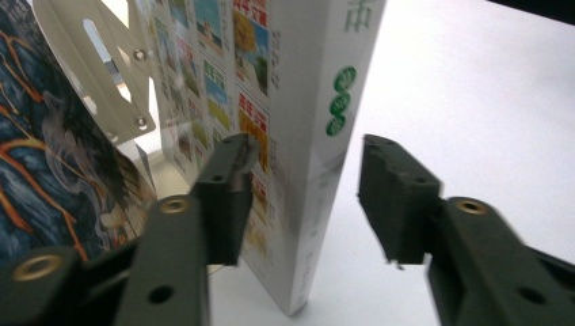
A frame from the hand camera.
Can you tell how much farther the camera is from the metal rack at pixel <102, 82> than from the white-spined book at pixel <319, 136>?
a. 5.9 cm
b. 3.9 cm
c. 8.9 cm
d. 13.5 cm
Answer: d
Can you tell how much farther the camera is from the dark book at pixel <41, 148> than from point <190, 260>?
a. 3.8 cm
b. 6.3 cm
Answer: b
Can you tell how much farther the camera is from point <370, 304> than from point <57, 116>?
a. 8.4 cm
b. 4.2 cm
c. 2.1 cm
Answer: b
